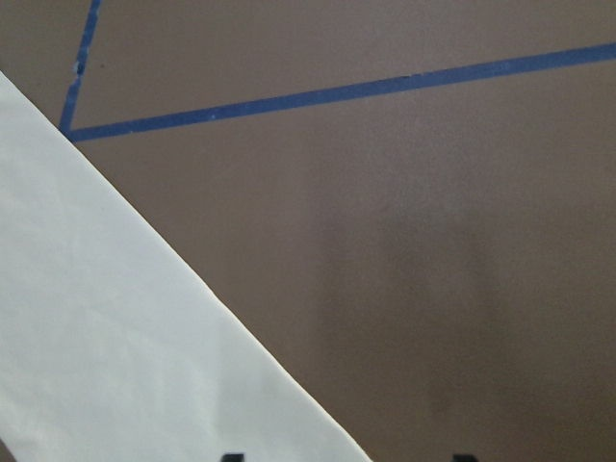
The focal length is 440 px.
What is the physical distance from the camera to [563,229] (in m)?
0.21

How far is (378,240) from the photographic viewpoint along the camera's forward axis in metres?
0.23

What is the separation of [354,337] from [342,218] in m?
0.06

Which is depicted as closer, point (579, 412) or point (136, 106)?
point (579, 412)

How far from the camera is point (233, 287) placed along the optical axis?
0.770 feet

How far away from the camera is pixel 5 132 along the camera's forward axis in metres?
0.32

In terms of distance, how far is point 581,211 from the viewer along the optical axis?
207mm

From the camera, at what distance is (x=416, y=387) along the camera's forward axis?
19.7 cm

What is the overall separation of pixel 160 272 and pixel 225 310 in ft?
0.15

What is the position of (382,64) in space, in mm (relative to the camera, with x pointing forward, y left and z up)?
(263, -43, 98)

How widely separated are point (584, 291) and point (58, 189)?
30.3cm

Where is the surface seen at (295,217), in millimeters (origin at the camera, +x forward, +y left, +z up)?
(241, 8, 7)

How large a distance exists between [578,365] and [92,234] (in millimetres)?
262

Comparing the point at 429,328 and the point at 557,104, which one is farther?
the point at 557,104

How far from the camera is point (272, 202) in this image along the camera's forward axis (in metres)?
0.25

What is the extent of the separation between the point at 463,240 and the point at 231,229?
0.12 m

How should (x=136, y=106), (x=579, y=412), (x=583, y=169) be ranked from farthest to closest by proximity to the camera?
(x=136, y=106) → (x=583, y=169) → (x=579, y=412)

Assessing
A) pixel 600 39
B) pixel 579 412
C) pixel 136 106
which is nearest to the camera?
pixel 579 412

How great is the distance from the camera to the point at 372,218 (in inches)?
9.06

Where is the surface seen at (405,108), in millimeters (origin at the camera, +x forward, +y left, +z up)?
(249, -54, 68)

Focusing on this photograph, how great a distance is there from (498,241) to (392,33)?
0.469 ft

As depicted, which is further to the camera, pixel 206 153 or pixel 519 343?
pixel 206 153

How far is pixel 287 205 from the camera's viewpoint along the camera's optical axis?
0.24 meters
